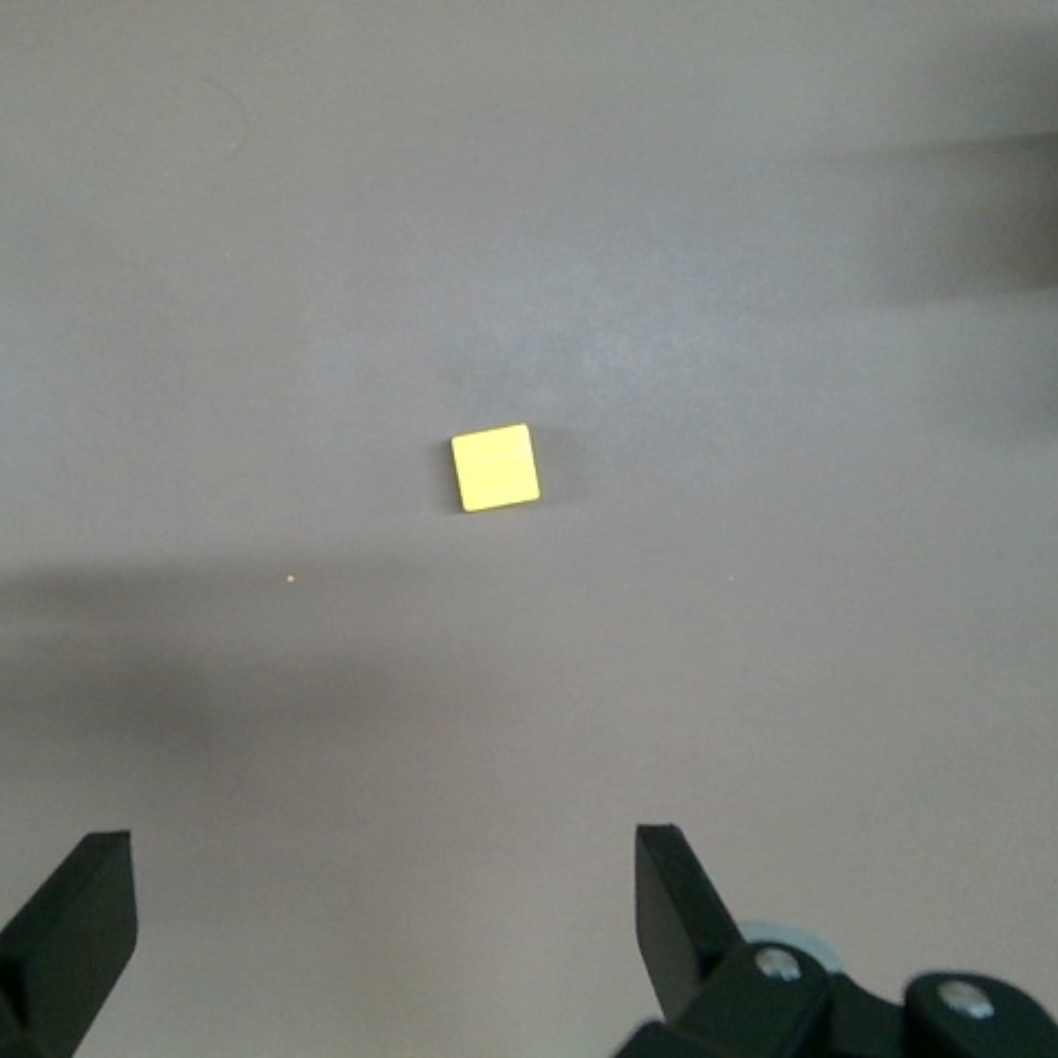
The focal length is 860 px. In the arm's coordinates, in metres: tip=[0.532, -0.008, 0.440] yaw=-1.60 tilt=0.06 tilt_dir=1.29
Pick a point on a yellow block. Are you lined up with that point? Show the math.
Yellow block: at (497, 474)
Going straight down, the gripper lands at: (454, 553)
Gap right in the picture ≈ 0.028 m
Gap up in the picture ≈ 0.056 m
Picture right, in the arm's axes = (cos(yaw), sin(yaw)) = (cos(-1.60), sin(-1.60)) = (-0.029, -1.000)
Picture up, in the arm's axes = (-sin(yaw), cos(yaw)) = (1.000, -0.029)
Move = gap right × picture right + gap up × picture up = 0.028 × (-0.029, -1.000) + 0.056 × (1.000, -0.029) = (0.055, -0.030) m
New position = tip + move = (0.532, -0.008) + (0.055, -0.030) = (0.587, -0.038) m
Length of the move = √(0.055² + (-0.030)²) = 0.063 m
Lined up (within 0.02 m)? 0.063 ≥ 0.02, so no
